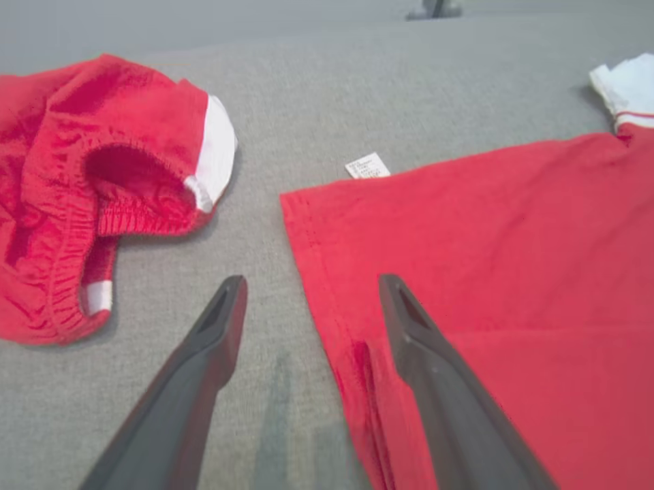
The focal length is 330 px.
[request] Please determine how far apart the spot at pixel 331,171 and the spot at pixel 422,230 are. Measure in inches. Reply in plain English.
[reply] Taking depth into account, the spot at pixel 331,171 and the spot at pixel 422,230 are 3.0 inches apart.
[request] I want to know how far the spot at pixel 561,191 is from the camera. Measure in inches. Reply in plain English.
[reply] Seen from the camera, the spot at pixel 561,191 lies at a depth of 8.9 inches.
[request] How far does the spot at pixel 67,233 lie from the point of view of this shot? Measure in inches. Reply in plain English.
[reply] Measured from the camera, the spot at pixel 67,233 is 7.2 inches away.
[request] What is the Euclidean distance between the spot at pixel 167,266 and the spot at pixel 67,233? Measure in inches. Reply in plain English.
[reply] The straight-line distance between the spot at pixel 167,266 and the spot at pixel 67,233 is 2.2 inches.
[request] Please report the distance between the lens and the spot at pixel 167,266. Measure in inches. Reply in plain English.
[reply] Along the camera's viewing axis, the spot at pixel 167,266 is 8.1 inches out.
